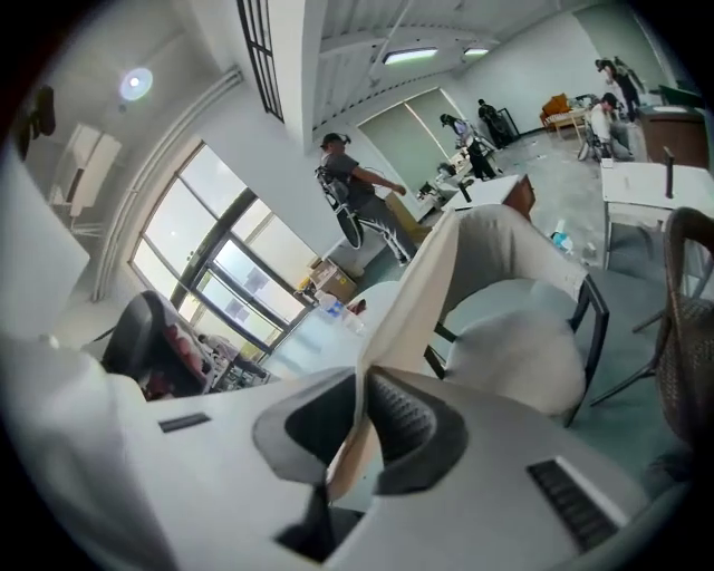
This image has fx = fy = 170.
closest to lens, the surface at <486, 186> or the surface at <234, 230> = surface at <486, 186>
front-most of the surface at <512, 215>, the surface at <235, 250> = surface at <512, 215>
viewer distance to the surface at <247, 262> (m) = 2.98
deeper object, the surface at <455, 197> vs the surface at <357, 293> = surface at <357, 293>
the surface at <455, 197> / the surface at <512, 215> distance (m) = 1.29
